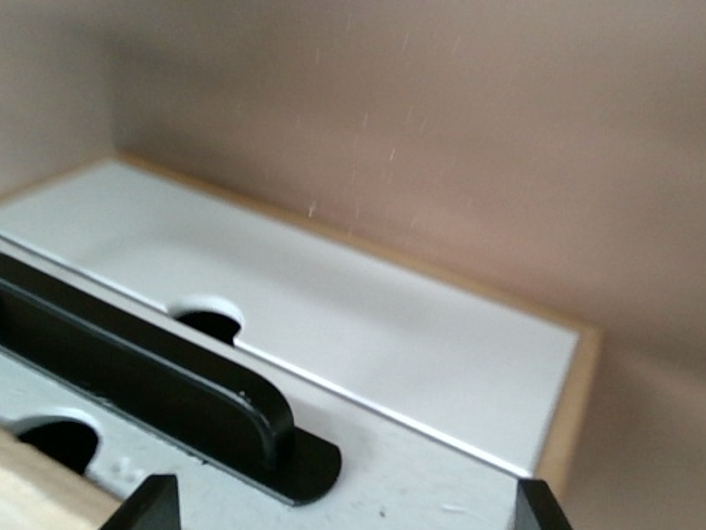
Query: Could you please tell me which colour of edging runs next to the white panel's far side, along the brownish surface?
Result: Tan, wood-coloured edging.
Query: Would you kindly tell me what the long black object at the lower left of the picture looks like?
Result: It looks like a black handle with a rounded end.
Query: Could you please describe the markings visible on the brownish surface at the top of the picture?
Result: It has a scattering of small, light streaks or specks.
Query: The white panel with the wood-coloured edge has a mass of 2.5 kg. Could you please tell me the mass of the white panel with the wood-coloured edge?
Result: 2.5 kg
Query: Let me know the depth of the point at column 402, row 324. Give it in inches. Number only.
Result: 10.7
